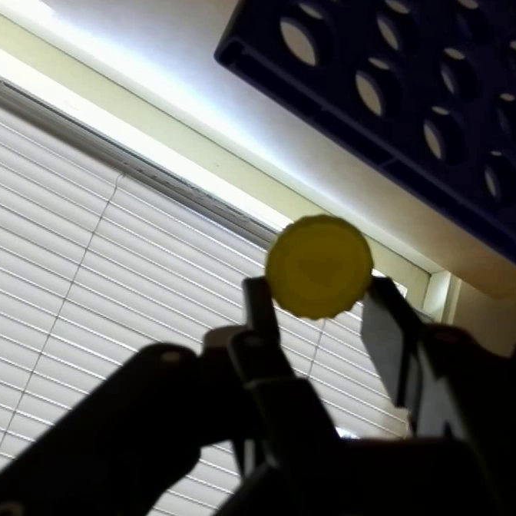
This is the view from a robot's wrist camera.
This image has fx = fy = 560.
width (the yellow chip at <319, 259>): 0.03 m
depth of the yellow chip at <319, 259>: 0.16 m
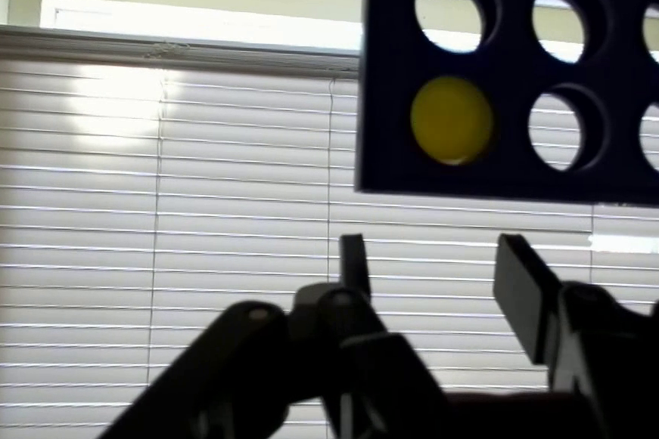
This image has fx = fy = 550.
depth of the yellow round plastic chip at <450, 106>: 0.16 m
